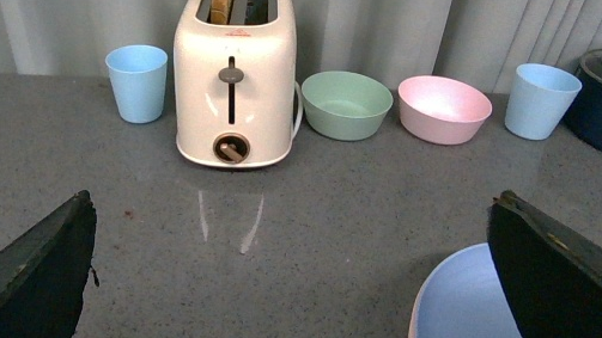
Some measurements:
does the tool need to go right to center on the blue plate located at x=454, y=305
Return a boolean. true
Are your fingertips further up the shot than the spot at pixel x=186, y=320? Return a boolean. true
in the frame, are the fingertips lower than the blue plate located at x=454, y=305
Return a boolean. false
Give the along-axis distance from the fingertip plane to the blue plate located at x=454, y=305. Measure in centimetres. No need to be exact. 17 centimetres
